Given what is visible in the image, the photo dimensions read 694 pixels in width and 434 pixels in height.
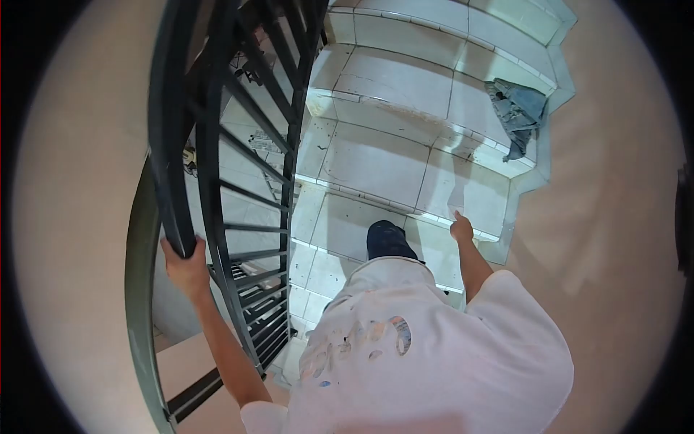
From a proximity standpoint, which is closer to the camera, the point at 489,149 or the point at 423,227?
the point at 489,149

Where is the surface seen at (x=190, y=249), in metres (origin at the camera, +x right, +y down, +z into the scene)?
(-0.302, 0.055, 0.331)

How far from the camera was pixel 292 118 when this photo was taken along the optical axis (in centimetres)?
63.3

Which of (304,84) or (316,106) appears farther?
(316,106)

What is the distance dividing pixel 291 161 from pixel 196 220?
16.34 inches

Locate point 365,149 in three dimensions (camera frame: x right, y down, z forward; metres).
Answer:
(0.051, -0.279, 0.848)

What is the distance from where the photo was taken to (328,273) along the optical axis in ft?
3.922

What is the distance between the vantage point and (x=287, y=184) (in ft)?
2.491

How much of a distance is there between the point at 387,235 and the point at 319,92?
21.85 inches

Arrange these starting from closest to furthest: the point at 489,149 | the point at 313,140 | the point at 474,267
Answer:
the point at 474,267, the point at 489,149, the point at 313,140

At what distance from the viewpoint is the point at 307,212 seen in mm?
1059

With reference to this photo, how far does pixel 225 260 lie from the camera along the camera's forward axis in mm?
477

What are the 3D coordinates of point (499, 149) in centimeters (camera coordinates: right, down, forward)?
(51.7, -25.0, 63.4)

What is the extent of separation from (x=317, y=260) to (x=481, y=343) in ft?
3.576

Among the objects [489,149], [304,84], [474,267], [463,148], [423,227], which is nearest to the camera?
[474,267]

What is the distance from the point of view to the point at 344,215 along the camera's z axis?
1033 mm

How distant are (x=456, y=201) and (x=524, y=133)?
1.305 ft

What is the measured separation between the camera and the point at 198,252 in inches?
13.59

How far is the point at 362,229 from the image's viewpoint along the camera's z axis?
3.392ft

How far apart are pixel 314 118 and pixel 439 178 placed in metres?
0.577

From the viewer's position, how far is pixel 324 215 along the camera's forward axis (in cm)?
104.3

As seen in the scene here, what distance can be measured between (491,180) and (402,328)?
809 mm

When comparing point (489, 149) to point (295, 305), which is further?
point (295, 305)
